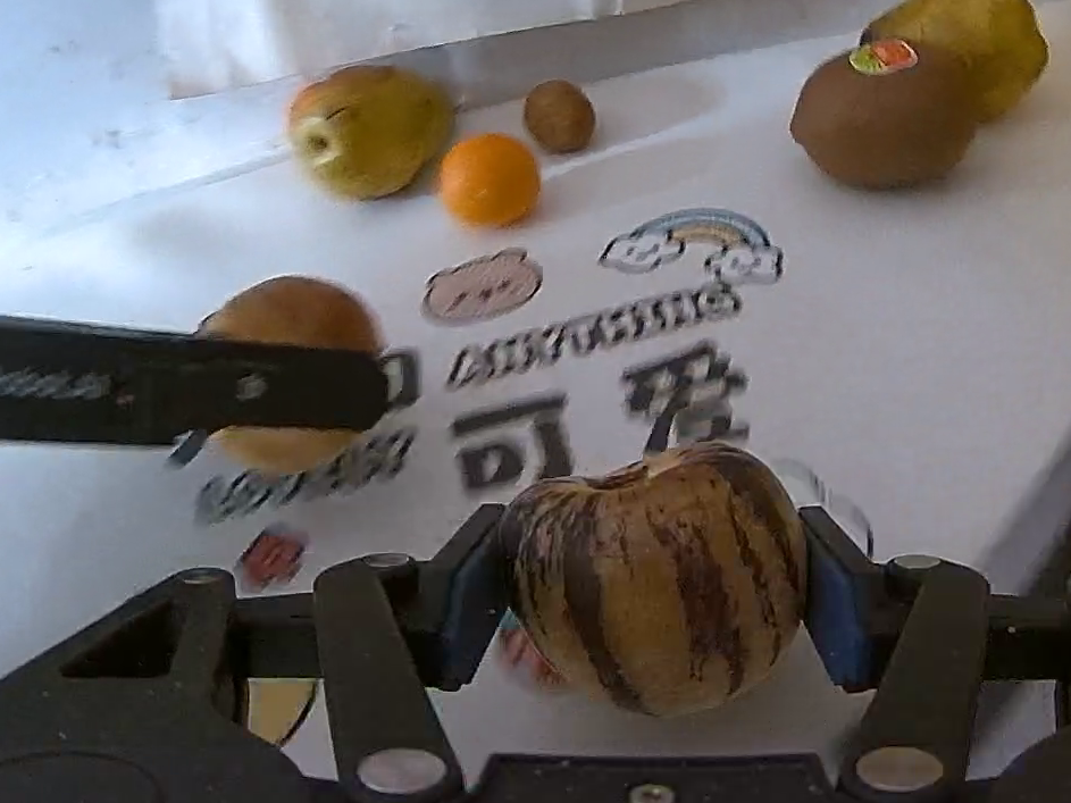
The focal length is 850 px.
Q1. Please estimate how far the darker striped melon near column 658, row 582 lies from the orange near column 487, row 172. In meters, please.
A1. 0.198m

Q2. I'm wondering whether the orange near column 487, row 172 is less wide than 0.08m.
A2. yes

Q3. What gripper opening do I need for the darker striped melon (meters)?
A3. 0.042m

